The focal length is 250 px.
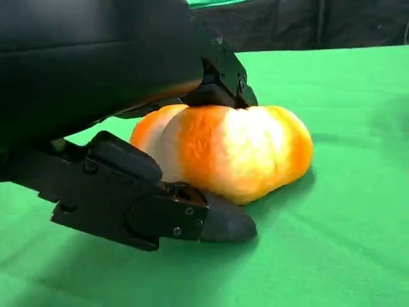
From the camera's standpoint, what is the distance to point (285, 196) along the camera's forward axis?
133 mm

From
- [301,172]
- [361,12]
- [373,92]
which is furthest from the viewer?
[361,12]

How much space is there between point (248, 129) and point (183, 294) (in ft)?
0.250

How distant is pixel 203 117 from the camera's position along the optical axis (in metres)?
0.119

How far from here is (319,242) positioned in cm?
10.6

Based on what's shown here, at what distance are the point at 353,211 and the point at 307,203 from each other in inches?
0.79

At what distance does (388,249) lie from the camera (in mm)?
99

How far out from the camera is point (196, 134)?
0.119 metres

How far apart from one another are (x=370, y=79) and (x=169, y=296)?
279 mm

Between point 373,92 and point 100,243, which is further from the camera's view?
point 373,92

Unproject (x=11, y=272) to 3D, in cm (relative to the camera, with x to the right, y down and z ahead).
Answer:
(-9.3, 5.6, 11.8)

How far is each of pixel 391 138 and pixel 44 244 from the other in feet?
0.705

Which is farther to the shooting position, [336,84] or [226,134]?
[336,84]

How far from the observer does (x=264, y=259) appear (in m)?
0.104

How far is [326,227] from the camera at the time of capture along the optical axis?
0.112 meters

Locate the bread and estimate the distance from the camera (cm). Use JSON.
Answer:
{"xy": [236, 150], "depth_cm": 11.6}

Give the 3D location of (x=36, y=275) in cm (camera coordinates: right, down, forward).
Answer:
(-7.9, 5.6, 11.5)

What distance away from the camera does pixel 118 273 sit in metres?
0.110
